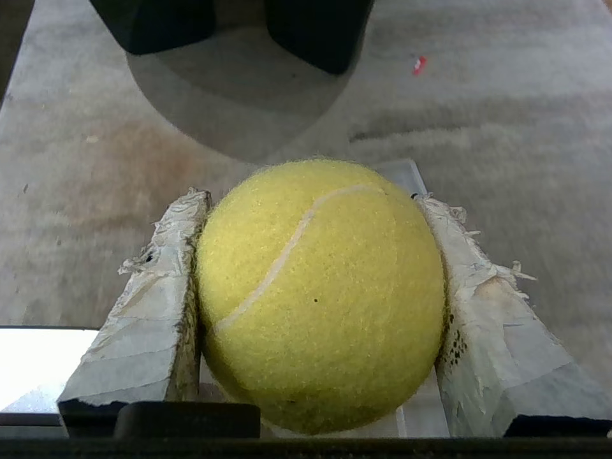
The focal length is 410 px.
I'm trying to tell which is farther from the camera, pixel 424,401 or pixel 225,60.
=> Pixel 225,60
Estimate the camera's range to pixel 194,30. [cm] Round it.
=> Roughly 101 cm
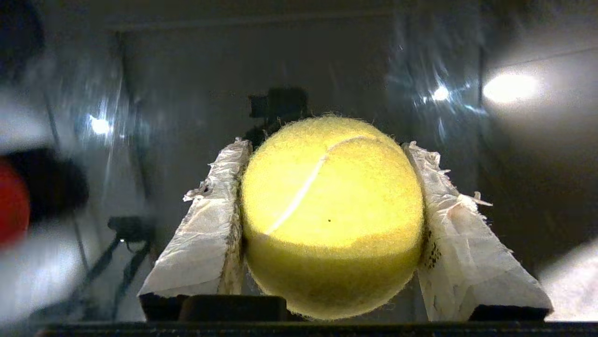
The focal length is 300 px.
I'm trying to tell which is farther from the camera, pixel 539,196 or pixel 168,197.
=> Pixel 539,196
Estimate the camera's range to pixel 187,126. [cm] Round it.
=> Roughly 17 cm
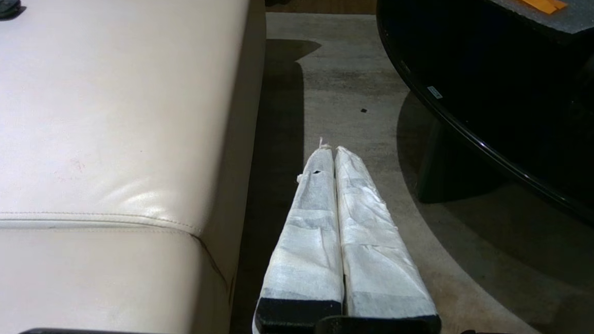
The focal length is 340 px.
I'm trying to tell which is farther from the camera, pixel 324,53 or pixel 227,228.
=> Pixel 324,53
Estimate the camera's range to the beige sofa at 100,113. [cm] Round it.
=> Roughly 43 cm
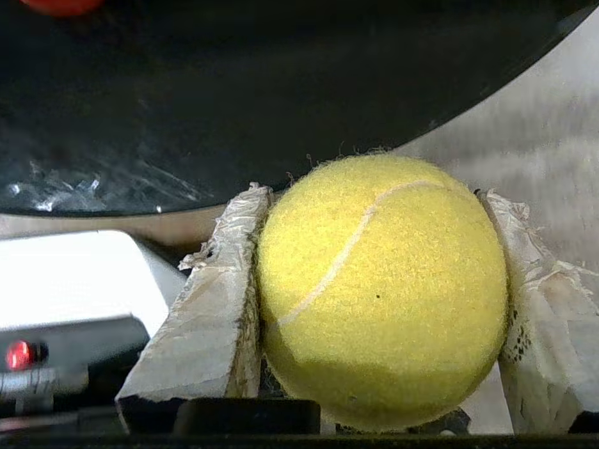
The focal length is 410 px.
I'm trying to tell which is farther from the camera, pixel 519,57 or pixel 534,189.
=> Pixel 534,189
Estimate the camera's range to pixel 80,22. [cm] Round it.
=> Roughly 30 cm
